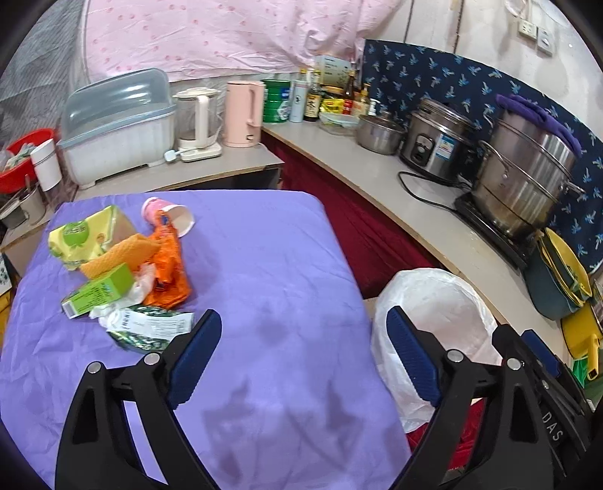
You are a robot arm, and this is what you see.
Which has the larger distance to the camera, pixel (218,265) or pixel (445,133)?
Pixel (445,133).

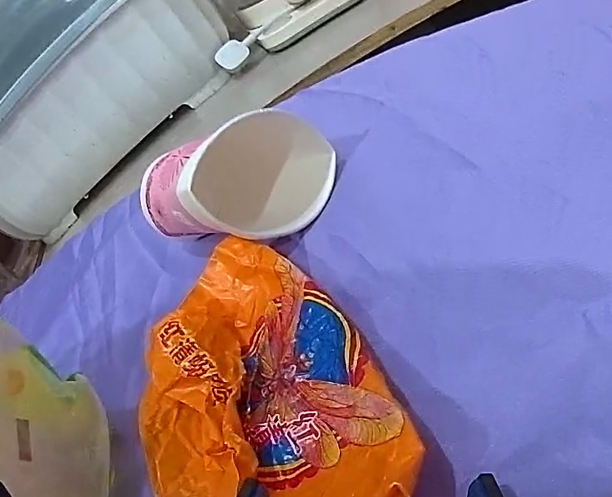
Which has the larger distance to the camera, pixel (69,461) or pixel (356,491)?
Pixel (69,461).

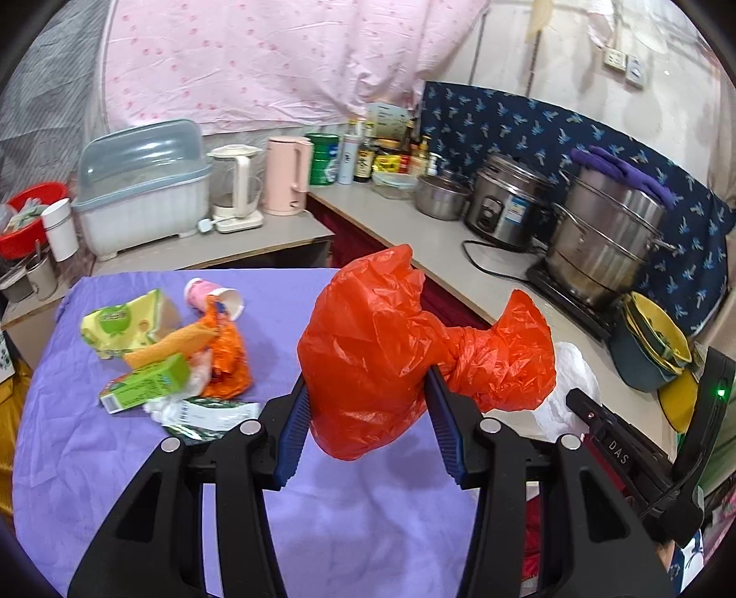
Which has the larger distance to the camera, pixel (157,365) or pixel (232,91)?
Pixel (232,91).

